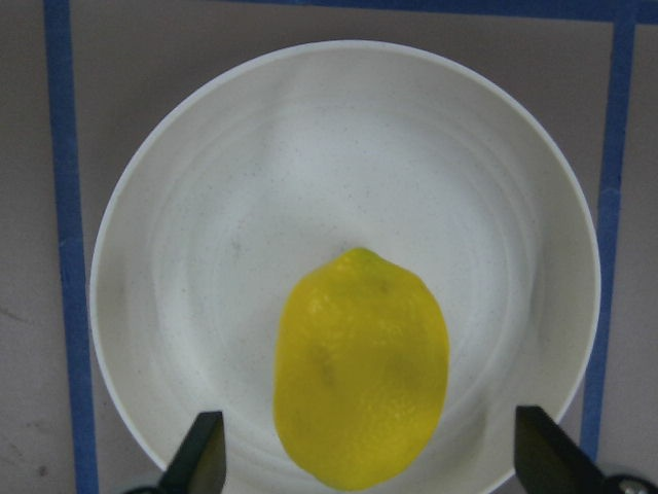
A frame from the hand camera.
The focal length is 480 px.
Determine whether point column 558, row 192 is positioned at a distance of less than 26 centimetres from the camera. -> yes
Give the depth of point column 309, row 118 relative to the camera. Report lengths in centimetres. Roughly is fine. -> 19 centimetres
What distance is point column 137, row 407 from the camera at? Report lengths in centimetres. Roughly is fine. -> 19 centimetres
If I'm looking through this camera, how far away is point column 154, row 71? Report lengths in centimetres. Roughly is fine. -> 19 centimetres
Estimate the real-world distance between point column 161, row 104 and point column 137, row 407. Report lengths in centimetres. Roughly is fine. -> 12 centimetres
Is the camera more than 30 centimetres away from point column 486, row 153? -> no
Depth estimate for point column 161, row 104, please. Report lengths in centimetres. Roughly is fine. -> 19 centimetres
